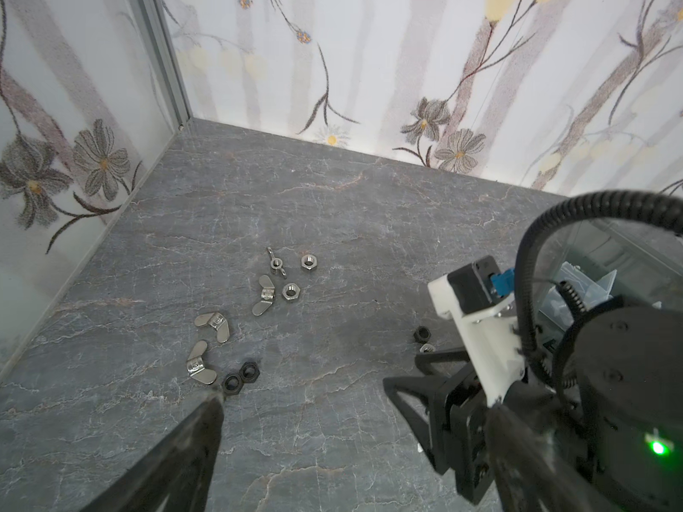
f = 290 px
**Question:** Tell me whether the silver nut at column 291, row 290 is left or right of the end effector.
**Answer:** left

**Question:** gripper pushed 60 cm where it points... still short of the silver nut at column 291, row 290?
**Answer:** no

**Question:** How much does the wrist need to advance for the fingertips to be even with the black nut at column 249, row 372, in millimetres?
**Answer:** roughly 190 mm

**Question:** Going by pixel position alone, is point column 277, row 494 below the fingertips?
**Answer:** yes

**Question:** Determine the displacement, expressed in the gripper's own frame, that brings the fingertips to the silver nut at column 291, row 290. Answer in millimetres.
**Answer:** left 86 mm, then down 143 mm, then forward 287 mm

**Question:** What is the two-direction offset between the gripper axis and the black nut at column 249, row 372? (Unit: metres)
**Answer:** left 0.125 m, then down 0.189 m

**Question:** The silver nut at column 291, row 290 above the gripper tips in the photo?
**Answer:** yes

